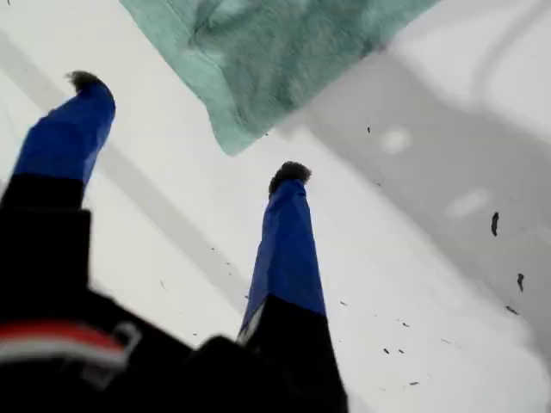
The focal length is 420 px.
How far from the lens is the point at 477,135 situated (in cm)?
16.5
